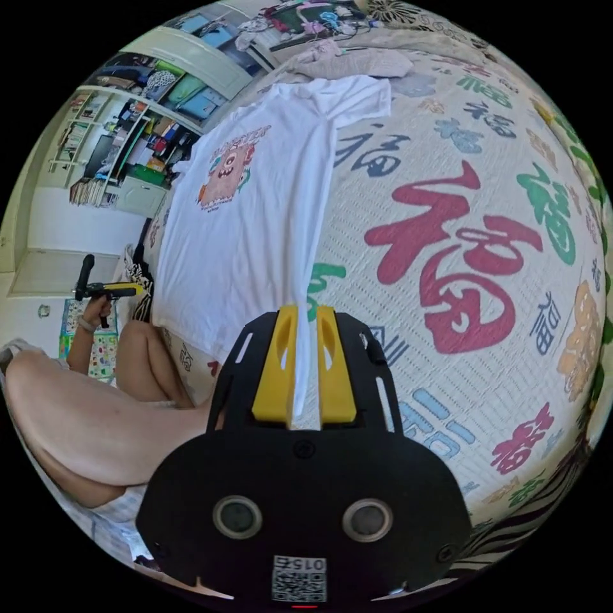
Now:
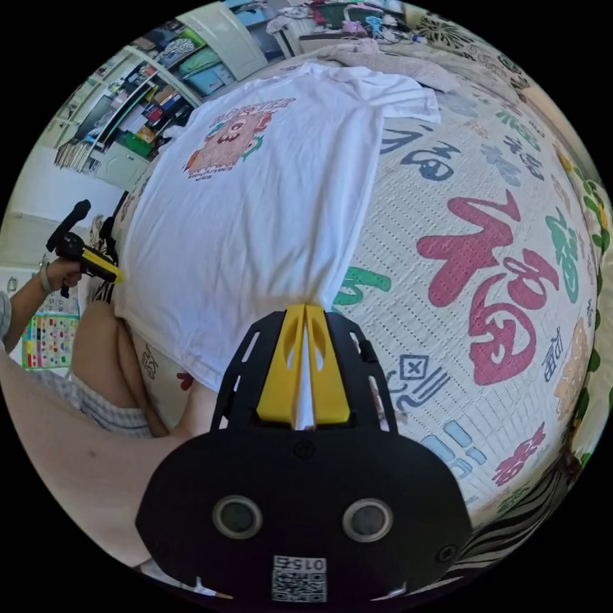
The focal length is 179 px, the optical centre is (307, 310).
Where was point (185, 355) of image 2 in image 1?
[213, 346]
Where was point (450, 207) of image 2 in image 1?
[395, 197]
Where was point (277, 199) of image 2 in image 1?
[264, 221]
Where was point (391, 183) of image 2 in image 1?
[343, 190]
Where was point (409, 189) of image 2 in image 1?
[358, 191]
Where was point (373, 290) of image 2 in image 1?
[334, 279]
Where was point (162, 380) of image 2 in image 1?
[196, 371]
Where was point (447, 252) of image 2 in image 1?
[392, 237]
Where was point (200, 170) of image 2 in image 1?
[209, 203]
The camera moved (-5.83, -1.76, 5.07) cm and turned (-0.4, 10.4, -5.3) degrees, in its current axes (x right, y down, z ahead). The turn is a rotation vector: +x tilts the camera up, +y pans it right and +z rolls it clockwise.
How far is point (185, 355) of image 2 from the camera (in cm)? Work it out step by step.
Match in image 1: (213, 346)
Lens distortion: too large to triangulate
Depth by eye ≈ 21.8 cm
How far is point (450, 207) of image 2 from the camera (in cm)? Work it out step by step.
Match in image 1: (395, 197)
Lens distortion: too large to triangulate
Depth by eye ≈ 12.0 cm
